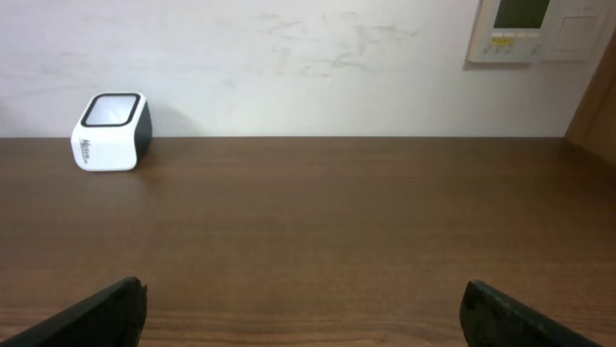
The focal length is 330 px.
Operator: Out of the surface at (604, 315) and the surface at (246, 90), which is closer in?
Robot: the surface at (604, 315)
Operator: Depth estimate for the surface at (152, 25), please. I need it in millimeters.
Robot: 533 mm
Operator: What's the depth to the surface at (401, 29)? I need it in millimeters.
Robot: 565 mm
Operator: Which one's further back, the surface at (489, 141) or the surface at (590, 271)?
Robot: the surface at (489, 141)
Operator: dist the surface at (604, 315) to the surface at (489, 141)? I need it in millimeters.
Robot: 409 mm
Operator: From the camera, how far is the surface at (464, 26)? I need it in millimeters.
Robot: 571 mm
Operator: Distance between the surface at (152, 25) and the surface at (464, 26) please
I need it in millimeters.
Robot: 525 mm
